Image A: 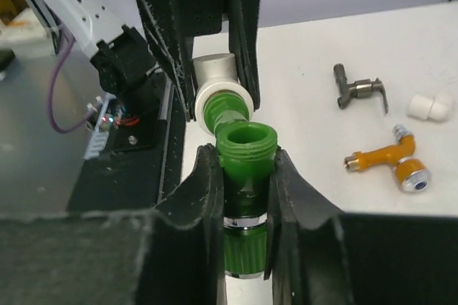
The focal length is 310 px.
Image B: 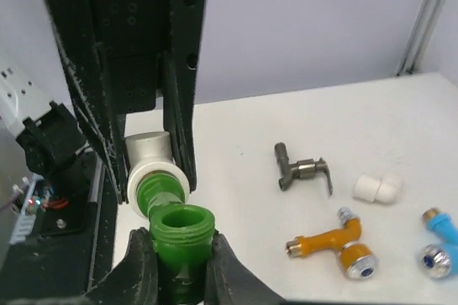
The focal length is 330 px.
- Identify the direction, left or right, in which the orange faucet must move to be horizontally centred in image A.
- Left.
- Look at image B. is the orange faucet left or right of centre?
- Right.
